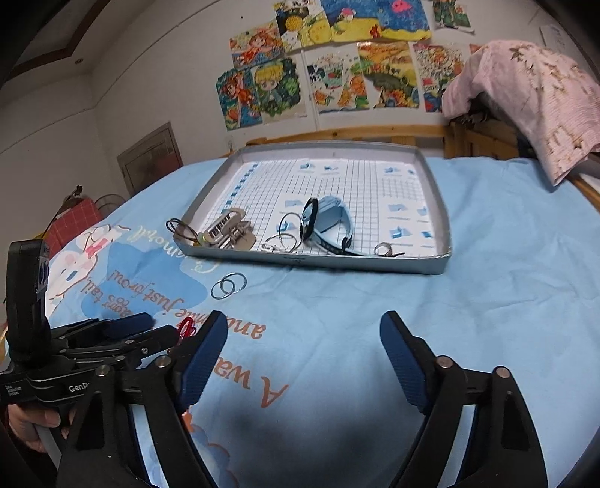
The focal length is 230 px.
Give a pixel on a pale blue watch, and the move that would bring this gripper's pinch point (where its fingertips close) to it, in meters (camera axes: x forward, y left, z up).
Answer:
(332, 217), offset (0.147, -0.036, 0.080)

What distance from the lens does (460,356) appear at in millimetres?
118

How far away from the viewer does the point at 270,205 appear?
1.096 feet

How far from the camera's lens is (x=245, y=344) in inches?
6.80

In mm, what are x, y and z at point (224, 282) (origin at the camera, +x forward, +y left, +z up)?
(256, 90, -33)

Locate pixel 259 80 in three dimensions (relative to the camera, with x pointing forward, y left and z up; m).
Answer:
(0.981, 0.232, 0.936)

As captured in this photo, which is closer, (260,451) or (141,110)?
(260,451)

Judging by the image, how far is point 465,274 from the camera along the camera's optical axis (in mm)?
189

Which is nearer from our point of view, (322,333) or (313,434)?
(313,434)

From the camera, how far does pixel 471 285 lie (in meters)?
0.172

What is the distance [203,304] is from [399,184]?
0.321 meters

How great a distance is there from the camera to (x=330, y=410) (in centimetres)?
12.1

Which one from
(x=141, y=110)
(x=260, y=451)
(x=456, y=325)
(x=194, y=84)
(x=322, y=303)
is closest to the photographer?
(x=260, y=451)

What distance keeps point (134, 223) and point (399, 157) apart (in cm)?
51.5

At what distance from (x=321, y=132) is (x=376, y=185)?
0.893 metres

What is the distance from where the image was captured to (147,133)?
53.59 inches

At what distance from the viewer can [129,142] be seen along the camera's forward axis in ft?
4.796

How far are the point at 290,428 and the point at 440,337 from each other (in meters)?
0.122
